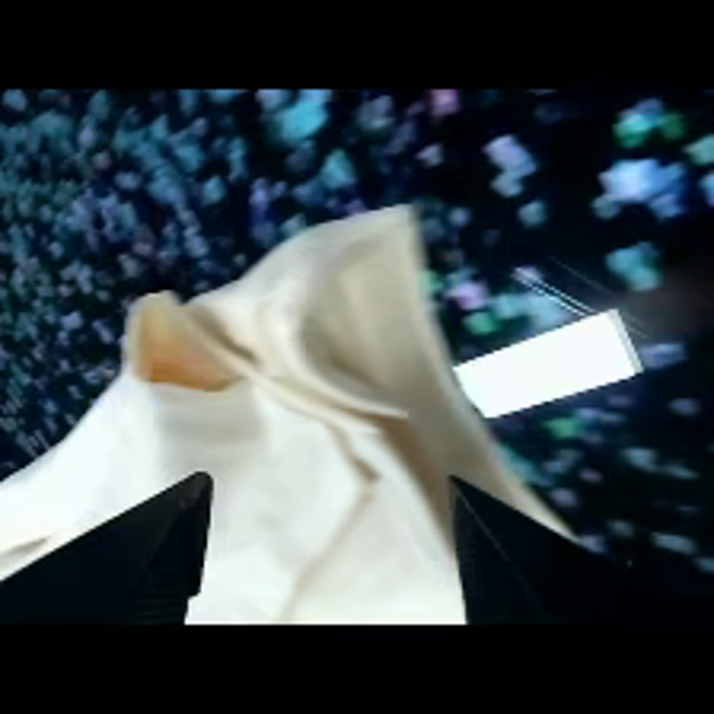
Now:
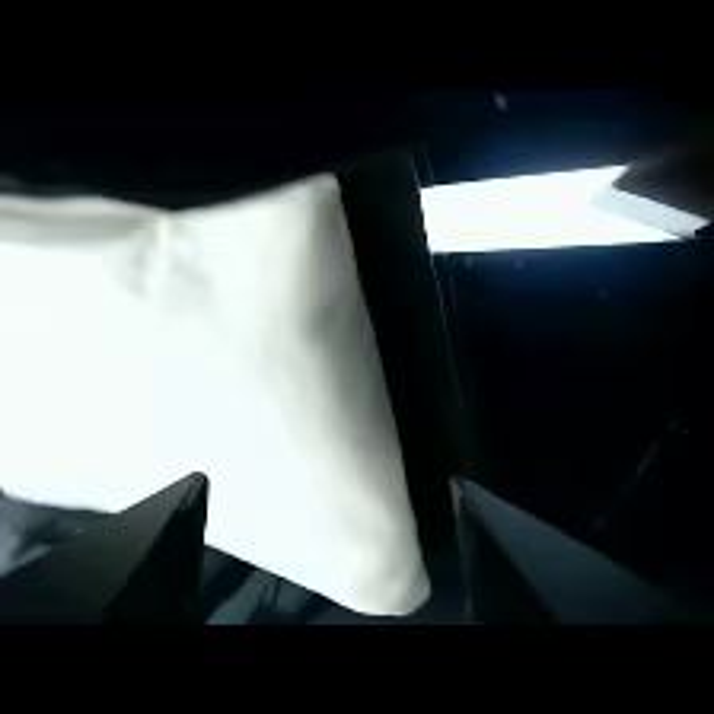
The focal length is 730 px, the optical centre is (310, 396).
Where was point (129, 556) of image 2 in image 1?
on the gripper
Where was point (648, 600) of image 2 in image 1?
on the gripper
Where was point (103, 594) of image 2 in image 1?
on the gripper
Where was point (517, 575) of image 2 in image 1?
on the gripper
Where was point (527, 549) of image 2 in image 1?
on the gripper
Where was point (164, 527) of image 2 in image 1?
on the gripper
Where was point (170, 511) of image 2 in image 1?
on the gripper
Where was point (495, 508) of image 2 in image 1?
on the gripper
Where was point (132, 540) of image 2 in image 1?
on the gripper
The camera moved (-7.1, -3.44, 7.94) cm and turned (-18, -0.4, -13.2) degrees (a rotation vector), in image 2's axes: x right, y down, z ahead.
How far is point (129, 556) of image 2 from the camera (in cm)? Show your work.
Match in image 1: it moves with the camera, so can't triangulate
Depth ~ 11.7 cm
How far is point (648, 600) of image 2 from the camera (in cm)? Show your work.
Match in image 1: it moves with the camera, so can't triangulate
Depth ~ 10.9 cm
